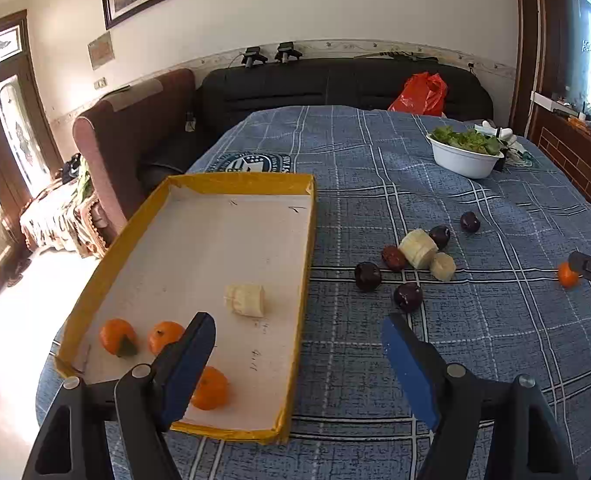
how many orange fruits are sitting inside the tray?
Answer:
three orange fruits
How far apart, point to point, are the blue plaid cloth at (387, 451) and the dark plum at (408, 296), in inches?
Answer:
roughly 5.5 inches
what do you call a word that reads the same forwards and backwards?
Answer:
it's called a palindrome.
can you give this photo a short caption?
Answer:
robot grippers sorting fruit at home
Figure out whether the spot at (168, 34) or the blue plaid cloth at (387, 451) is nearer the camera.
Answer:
The blue plaid cloth at (387, 451) is in front.
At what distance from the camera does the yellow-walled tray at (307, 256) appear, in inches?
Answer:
It's roughly 9.6 inches from the lens.
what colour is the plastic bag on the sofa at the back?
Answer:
the plastic bag is bright red.
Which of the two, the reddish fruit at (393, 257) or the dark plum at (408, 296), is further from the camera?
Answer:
The reddish fruit lies farther out.
